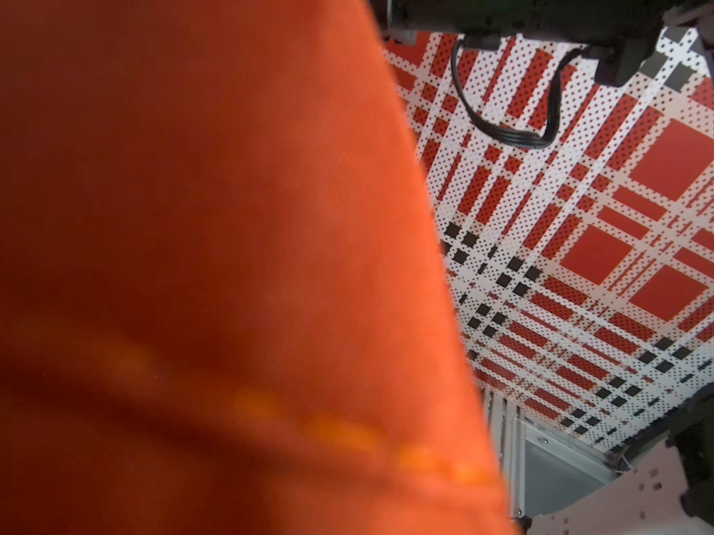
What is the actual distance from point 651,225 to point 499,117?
241 mm

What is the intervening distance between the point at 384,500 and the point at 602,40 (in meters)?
0.17

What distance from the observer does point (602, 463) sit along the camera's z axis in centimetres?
59.0

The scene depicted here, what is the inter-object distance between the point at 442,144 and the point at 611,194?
23.1 centimetres

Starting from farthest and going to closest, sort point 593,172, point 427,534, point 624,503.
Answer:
point 593,172, point 624,503, point 427,534

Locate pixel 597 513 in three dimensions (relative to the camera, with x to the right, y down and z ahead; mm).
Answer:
(197, 189, 250)

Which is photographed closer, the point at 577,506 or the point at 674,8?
the point at 674,8

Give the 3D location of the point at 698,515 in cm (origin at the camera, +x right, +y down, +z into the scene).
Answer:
(20.2, 13.8, 17.2)

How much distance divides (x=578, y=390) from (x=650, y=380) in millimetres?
111

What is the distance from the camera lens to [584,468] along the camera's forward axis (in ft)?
1.88

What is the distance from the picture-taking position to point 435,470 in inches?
2.58

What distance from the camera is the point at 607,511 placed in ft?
0.79

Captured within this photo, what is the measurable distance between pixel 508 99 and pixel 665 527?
1.356 ft

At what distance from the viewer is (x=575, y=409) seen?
22.91 inches

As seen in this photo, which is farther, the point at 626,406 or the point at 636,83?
the point at 626,406

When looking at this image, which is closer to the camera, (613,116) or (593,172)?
(613,116)

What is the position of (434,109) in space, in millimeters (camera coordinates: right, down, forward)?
(107, -198, 447)

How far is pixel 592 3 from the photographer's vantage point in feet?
0.38

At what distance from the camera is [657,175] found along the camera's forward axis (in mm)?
371

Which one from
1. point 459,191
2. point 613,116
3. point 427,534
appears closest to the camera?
point 427,534

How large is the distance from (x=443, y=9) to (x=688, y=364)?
0.62 metres

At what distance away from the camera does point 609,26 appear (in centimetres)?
12.0

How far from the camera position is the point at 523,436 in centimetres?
58.9
